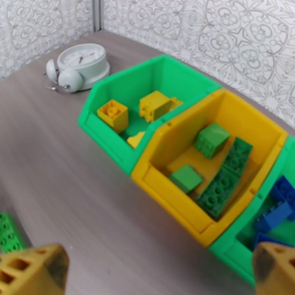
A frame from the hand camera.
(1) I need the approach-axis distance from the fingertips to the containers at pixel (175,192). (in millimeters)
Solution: 123
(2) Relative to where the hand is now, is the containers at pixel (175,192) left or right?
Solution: right
